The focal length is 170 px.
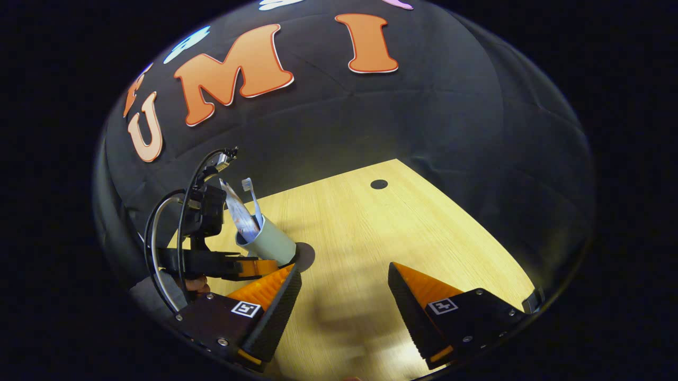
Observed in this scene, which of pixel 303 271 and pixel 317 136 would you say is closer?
pixel 303 271

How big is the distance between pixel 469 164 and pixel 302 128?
1.845 ft

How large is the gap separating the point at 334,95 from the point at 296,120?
0.133 metres

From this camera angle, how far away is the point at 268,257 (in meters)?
0.264

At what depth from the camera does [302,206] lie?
19.20 inches

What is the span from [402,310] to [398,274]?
0.036m

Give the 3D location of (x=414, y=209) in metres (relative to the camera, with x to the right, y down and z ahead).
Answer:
(0.168, 0.037, 0.354)

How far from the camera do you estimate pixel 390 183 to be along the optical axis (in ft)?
1.540

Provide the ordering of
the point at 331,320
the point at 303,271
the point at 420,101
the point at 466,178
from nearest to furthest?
the point at 331,320 < the point at 303,271 < the point at 420,101 < the point at 466,178

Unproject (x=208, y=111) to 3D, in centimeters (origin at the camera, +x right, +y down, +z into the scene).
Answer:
(-38.0, -27.8, 32.3)

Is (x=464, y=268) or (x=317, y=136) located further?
(x=317, y=136)

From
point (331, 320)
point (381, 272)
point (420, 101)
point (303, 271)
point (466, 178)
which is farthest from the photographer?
point (466, 178)

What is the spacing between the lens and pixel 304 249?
34.0 cm

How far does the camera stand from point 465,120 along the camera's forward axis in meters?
0.391

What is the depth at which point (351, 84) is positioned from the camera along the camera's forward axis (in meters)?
0.371

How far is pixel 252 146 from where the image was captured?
450mm

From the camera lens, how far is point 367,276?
0.827 ft

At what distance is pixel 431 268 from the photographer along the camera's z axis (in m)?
0.225

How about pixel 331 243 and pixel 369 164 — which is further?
pixel 369 164

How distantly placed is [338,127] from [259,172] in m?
0.302

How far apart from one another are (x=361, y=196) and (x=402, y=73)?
441 mm

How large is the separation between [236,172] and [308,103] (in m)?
0.343

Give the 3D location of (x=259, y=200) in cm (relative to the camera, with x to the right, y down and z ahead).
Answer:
(-30.1, 2.1, 58.9)
